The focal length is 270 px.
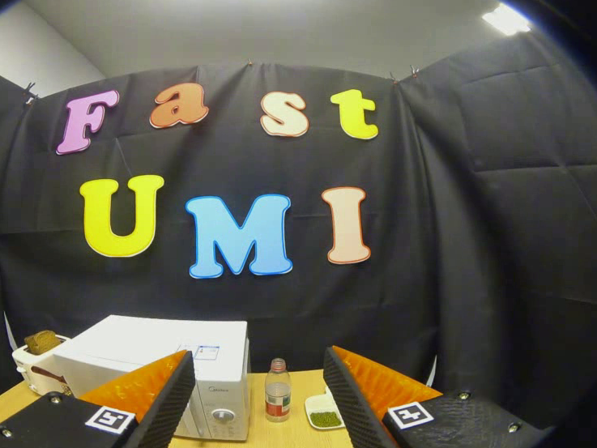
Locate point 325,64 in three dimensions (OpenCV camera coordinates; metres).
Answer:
(0.207, -1.087, 1.283)

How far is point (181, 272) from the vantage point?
75.3cm

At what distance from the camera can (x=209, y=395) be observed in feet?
1.069

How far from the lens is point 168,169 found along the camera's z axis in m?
0.779

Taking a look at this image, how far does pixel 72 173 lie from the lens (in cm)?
68.1

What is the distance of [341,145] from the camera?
93.6 cm

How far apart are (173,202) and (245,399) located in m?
0.688

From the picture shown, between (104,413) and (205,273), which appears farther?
(205,273)

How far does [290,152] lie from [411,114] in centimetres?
61.0

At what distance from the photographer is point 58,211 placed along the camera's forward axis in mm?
652

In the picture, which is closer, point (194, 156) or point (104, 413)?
point (104, 413)

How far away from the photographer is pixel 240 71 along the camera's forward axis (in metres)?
0.901

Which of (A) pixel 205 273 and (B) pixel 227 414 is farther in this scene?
(A) pixel 205 273

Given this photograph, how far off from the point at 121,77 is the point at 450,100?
1372 millimetres

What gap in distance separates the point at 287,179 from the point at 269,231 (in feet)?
0.688

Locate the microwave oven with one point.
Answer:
(157, 354)

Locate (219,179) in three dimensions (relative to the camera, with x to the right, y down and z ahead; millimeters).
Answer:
(-257, -171, 818)

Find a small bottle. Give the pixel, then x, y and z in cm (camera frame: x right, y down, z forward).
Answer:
[277, 390], at (-2.9, 39.0, 43.7)

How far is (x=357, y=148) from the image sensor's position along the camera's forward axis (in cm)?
94.8
